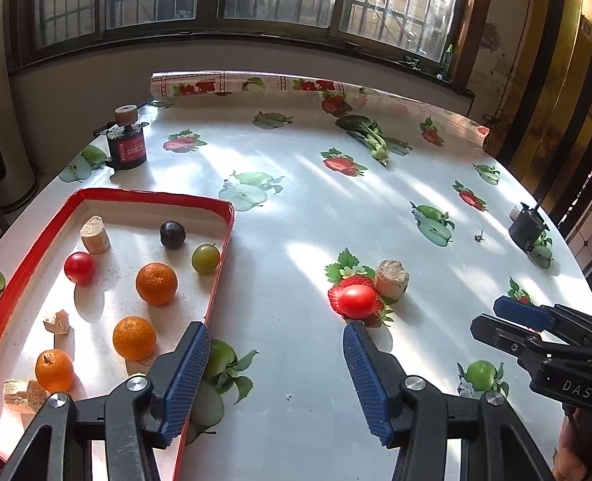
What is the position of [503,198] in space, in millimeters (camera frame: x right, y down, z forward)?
(470, -98, 522)

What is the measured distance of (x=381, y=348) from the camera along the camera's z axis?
0.24 meters

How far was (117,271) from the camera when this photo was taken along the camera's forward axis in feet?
0.79

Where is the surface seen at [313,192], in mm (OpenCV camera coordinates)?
(24, -66, 390)

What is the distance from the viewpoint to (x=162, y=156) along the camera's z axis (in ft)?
1.34

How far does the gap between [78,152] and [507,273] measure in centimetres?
212.0

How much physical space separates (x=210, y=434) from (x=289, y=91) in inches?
24.28

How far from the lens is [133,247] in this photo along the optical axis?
0.27 m

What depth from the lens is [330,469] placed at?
0.518ft

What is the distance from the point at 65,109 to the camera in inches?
47.03

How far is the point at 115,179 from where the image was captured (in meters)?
0.35

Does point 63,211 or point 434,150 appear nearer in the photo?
point 63,211

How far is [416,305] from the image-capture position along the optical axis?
280 mm

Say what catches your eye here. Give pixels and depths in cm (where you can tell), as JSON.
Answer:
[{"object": "cork lid", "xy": [126, 115], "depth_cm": 32.3}, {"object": "red tomato", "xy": [80, 267], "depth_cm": 21.0}, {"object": "red-rimmed tray", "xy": [222, 244]}, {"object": "beige chunk", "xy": [391, 276], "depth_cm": 26.7}, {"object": "dark plum", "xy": [172, 233], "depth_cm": 26.4}]

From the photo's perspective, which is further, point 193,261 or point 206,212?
point 206,212

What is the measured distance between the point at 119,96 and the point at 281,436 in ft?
5.56

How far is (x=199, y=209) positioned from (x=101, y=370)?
195 mm

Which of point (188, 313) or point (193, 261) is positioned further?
point (193, 261)
